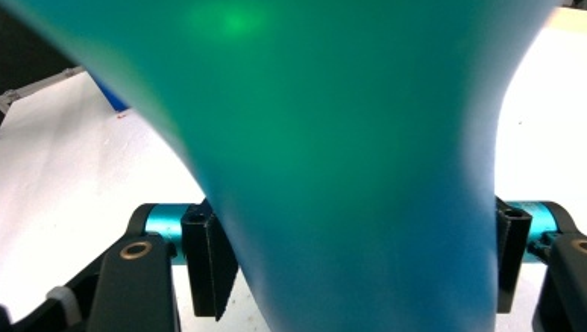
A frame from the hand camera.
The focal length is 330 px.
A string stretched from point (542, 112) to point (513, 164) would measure five centimetres.
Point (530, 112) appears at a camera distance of twenty centimetres.
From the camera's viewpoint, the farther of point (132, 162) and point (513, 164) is point (132, 162).
